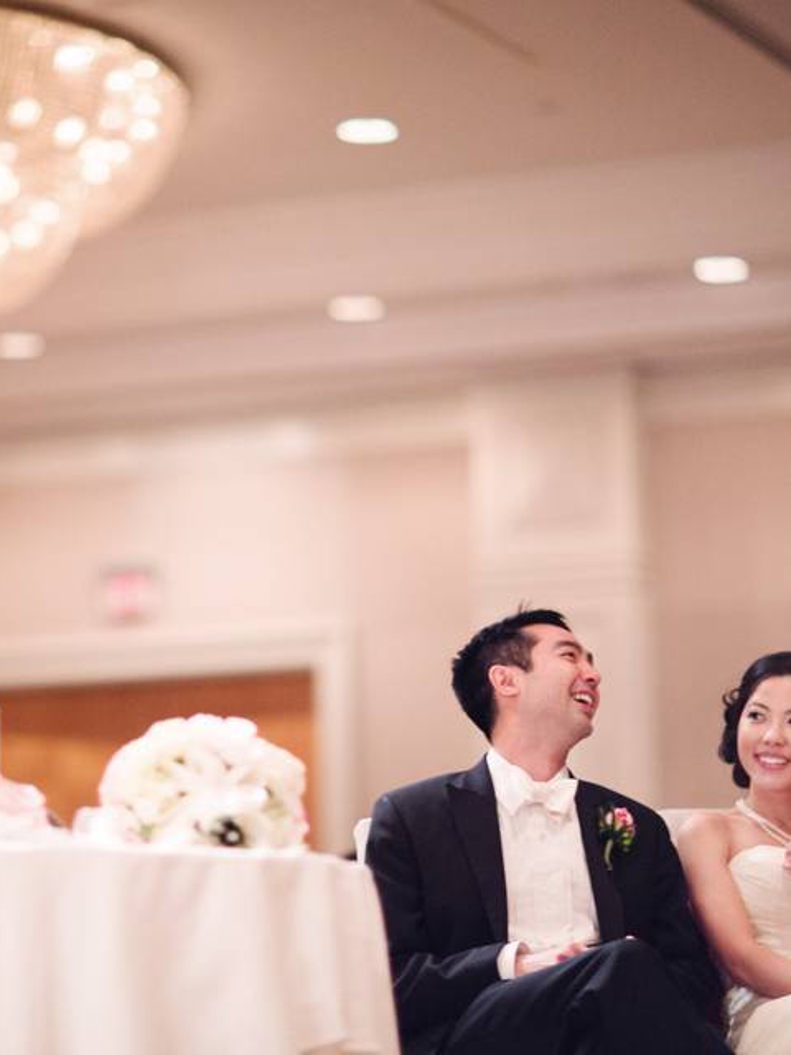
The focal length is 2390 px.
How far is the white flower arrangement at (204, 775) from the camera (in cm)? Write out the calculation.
Endpoints: (73, 823), (309, 832)
Actual size: about 41.2 cm
Size in the image = sqrt((309 - 73)^2 + (832 - 823)^2) = 236 px
Depth = focal length * actual size / size in the image = 2390 * 41.2 / 236 = 417.2 cm
